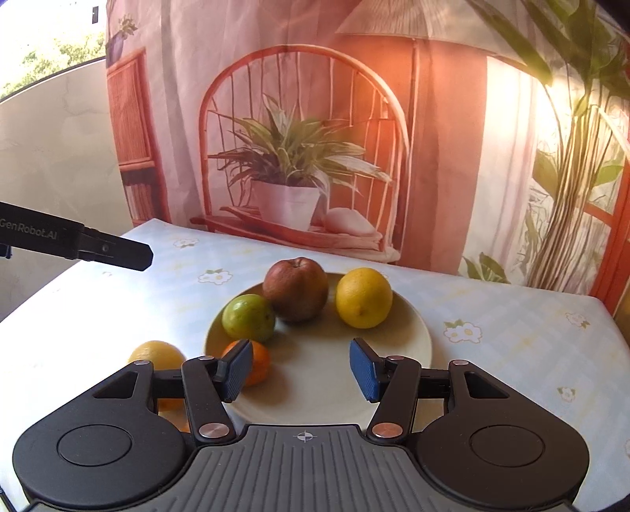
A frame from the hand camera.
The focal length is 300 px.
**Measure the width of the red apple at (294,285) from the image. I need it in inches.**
My estimate is 2.5 inches.

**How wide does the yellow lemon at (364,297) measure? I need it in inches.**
That'd be about 2.1 inches.

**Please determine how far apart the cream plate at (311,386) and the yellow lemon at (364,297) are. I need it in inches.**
The distance is about 3.5 inches.

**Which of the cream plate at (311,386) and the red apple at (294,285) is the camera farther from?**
The red apple lies farther out.

